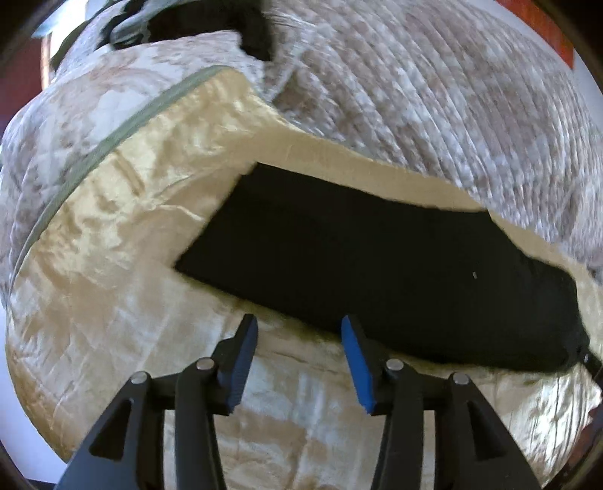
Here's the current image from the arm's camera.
(1) Which of these is closer to the viewer: point x=214, y=148 or point x=198, y=273? Use a full sentence.
Solution: Between point x=214, y=148 and point x=198, y=273, the one closer to the camera is point x=198, y=273.
(2) Distance of point x=171, y=80 from the lens? [millimetres] Use a full sentence.
Solution: Point x=171, y=80 appears at a camera distance of 168 mm.
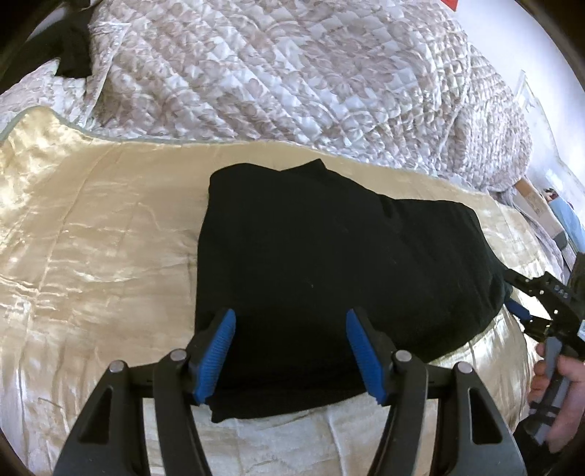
(3) Which of these is closer to the viewer: point x=321, y=374 or point x=291, y=255? Use a full sentence.
Solution: Between point x=321, y=374 and point x=291, y=255, the one closer to the camera is point x=321, y=374.
(4) Distance of point x=298, y=320 from the lens? [millimetres] Use a full sentence.
Solution: Point x=298, y=320 appears at a camera distance of 130 mm.
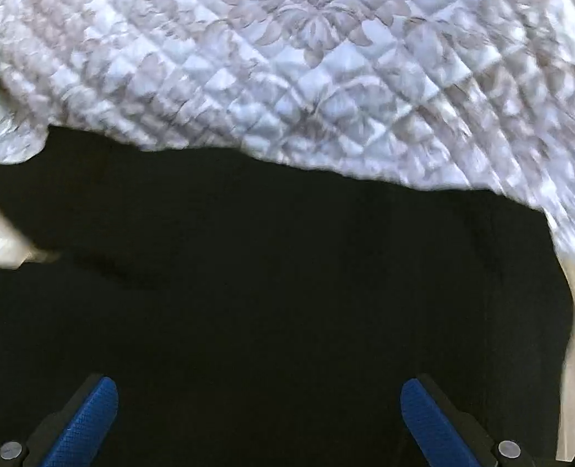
(5) Which of these is closer to the viewer: point x=492, y=428 or point x=494, y=209? Use a full sentence.
Solution: Between point x=492, y=428 and point x=494, y=209, the one closer to the camera is point x=492, y=428.
(6) Distance of point x=92, y=286 from the lens? [millimetres] Use a full sentence.
Solution: Point x=92, y=286 appears at a camera distance of 195 mm.
